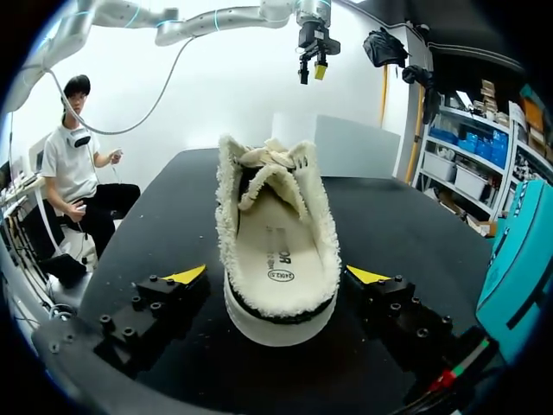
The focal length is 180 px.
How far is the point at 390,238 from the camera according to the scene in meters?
0.206

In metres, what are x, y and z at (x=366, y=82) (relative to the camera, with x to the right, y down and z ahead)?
(0.898, -1.244, 1.360)

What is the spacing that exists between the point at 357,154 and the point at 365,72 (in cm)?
166.5

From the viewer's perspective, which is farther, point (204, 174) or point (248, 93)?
point (248, 93)

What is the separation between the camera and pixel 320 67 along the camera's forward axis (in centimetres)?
32.9

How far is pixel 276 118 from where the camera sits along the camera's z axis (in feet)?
1.974

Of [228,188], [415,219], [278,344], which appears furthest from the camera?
[415,219]

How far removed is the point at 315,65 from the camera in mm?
332

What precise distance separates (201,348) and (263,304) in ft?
0.198

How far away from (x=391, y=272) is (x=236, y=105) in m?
1.468

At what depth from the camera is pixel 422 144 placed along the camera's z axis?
5.296ft

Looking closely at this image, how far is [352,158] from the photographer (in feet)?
1.340

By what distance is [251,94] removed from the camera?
1.239 meters

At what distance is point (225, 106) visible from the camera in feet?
4.044

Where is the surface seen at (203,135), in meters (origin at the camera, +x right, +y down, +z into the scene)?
(-0.598, -0.569, 1.302)

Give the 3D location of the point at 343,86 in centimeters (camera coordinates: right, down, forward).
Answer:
(61.4, -112.2, 135.3)

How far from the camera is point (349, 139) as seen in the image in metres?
0.381

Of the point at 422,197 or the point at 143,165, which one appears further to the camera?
the point at 143,165

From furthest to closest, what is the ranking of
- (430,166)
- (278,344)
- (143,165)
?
(430,166) > (143,165) > (278,344)

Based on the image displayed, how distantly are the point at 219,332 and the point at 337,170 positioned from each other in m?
0.404

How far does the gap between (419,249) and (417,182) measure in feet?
7.732

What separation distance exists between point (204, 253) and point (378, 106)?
2.055 m

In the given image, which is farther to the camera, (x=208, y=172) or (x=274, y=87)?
(x=274, y=87)
